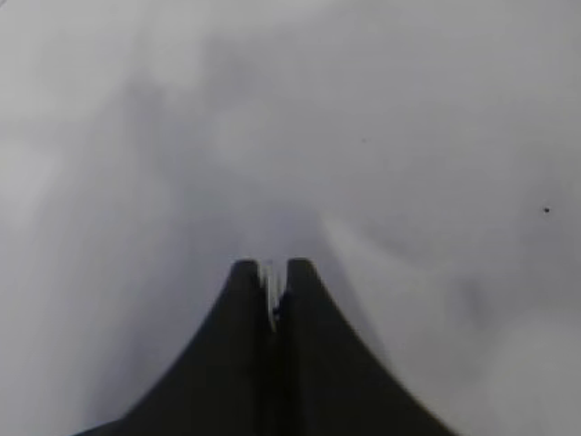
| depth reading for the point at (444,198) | 22.4 cm |
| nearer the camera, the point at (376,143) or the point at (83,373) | the point at (376,143) |
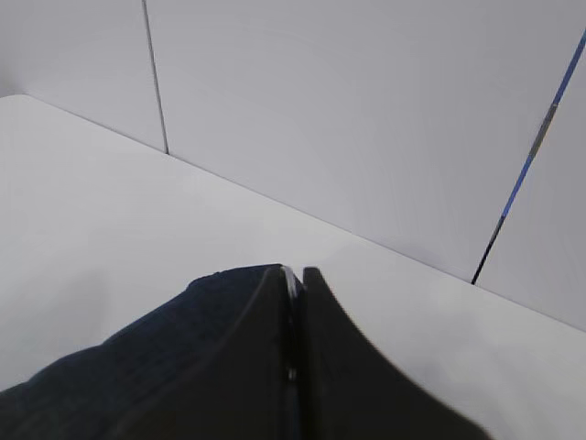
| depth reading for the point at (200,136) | 59.6 cm |
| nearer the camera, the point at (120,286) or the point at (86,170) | the point at (120,286) |
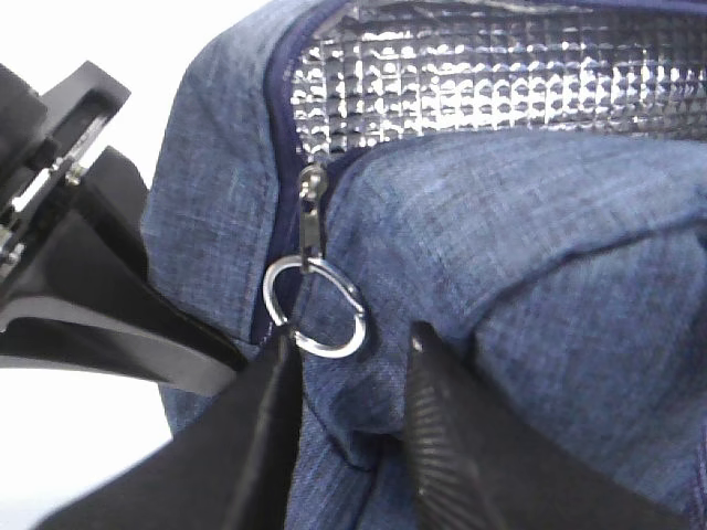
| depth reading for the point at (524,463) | 6.9 cm |
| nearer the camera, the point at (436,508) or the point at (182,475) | the point at (182,475) |
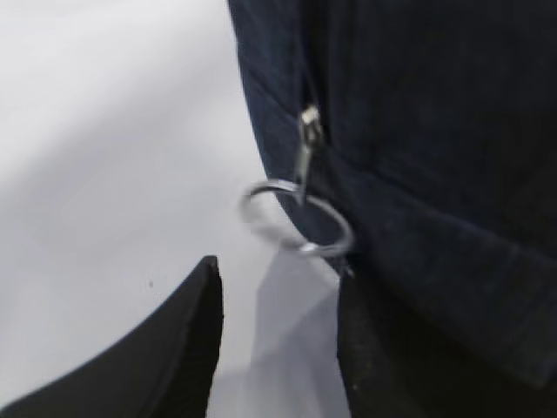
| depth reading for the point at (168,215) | 19.5 cm |
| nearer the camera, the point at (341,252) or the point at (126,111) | the point at (341,252) |
